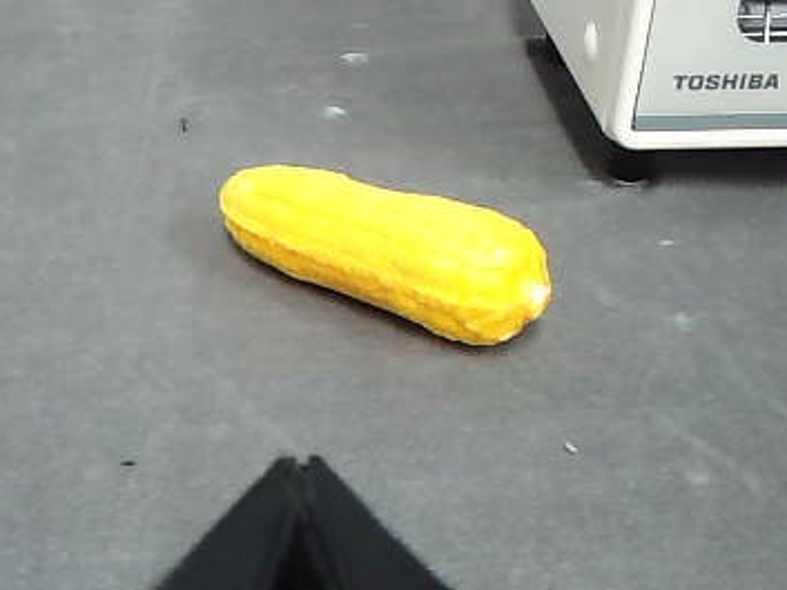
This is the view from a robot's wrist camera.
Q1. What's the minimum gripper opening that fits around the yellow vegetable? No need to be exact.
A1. Approximately 40 millimeters

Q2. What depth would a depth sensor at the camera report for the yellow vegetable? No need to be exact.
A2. Approximately 330 millimeters

